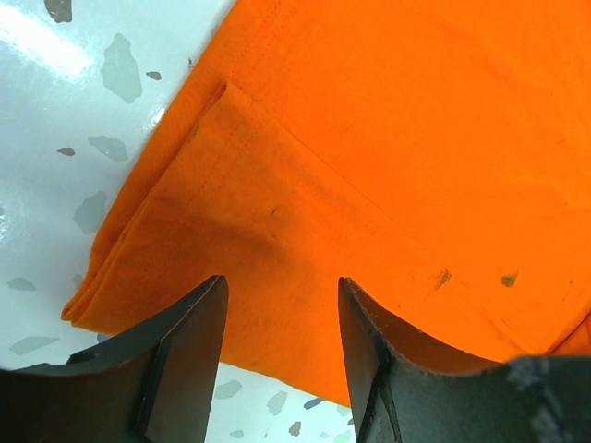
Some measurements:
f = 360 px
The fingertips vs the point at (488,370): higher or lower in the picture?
In the picture, the fingertips appear higher than the point at (488,370).
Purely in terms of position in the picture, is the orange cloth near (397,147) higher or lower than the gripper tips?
In the picture, the orange cloth near (397,147) appears higher than the gripper tips.
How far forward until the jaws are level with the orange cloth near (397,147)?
8.3 centimetres more.
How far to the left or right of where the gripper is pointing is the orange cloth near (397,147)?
6.2 centimetres right.
